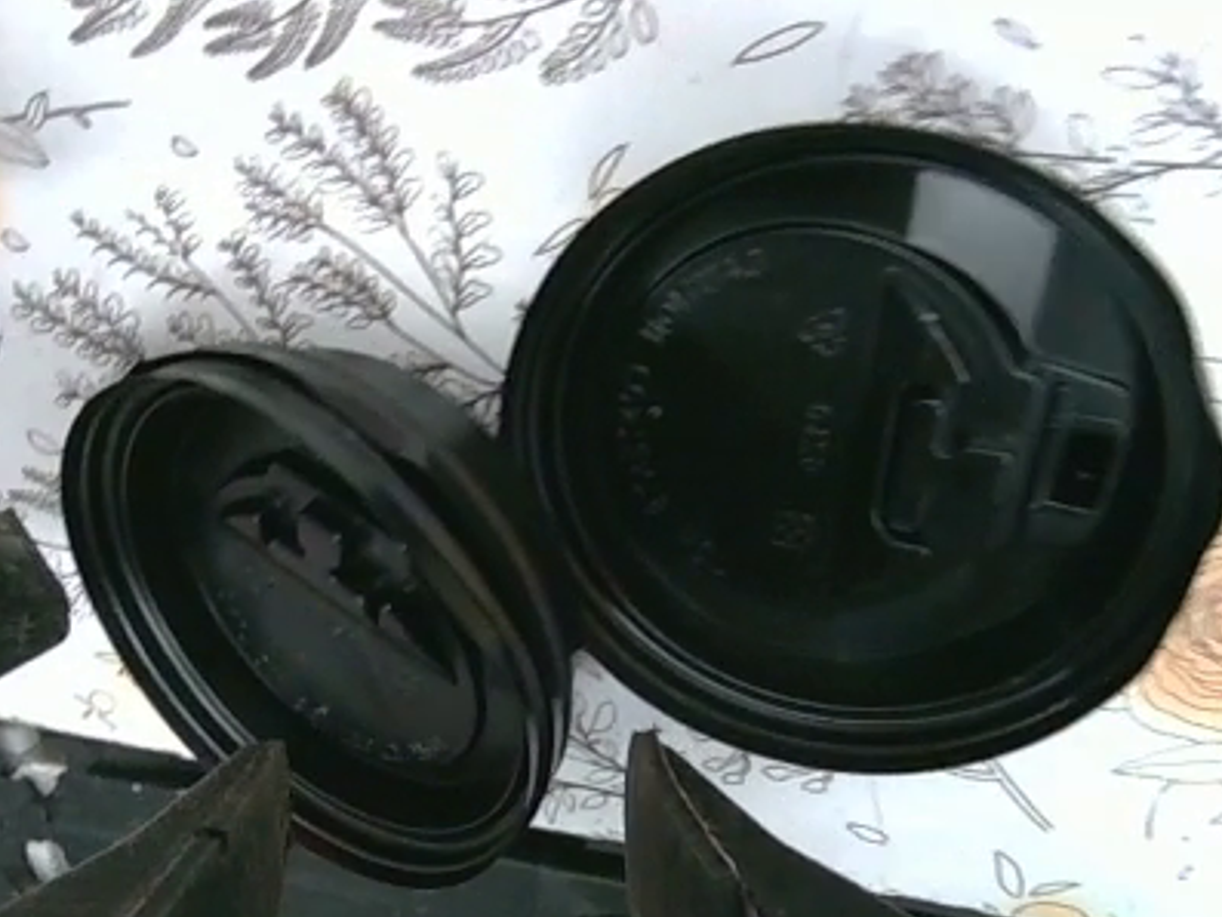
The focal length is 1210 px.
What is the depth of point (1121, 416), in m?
0.16
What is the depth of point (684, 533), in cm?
18.7
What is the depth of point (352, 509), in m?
0.17
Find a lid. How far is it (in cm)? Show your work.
Position in the image: (866, 432)
Opposite edges: (753, 138), (991, 755)
Size in the image = √((991 - 753)² + (755 - 138)²) = 661 px
Physical size ≈ 9.1 cm
Depth = focal length × physical size / size in the image = 1210 × 9.1 / 661 = 16.7 cm
